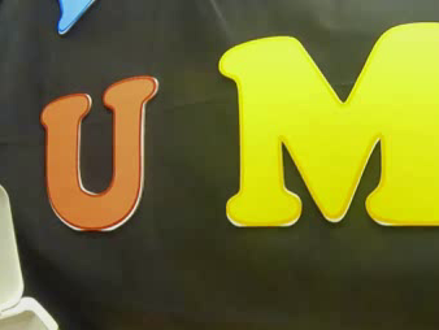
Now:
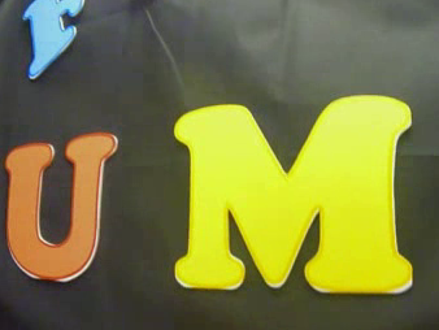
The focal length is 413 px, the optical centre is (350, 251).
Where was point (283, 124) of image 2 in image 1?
[336, 53]
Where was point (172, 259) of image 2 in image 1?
[222, 198]
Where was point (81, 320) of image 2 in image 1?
[127, 270]
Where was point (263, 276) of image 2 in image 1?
[321, 210]
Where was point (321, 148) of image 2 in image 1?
[379, 75]
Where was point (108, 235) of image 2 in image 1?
[153, 179]
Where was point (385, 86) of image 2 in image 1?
out of view
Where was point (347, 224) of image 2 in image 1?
[410, 152]
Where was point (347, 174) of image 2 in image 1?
[408, 101]
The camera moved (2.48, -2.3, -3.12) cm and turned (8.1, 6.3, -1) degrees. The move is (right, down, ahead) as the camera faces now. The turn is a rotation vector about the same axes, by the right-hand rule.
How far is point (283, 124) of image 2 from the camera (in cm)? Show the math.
Same point in image 1: (336, 53)
Lens distortion: too large to triangulate
Depth by eye ≈ 56.3 cm
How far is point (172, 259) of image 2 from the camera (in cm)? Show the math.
Same point in image 1: (222, 198)
Lens distortion: too large to triangulate
Depth by eye ≈ 59.4 cm
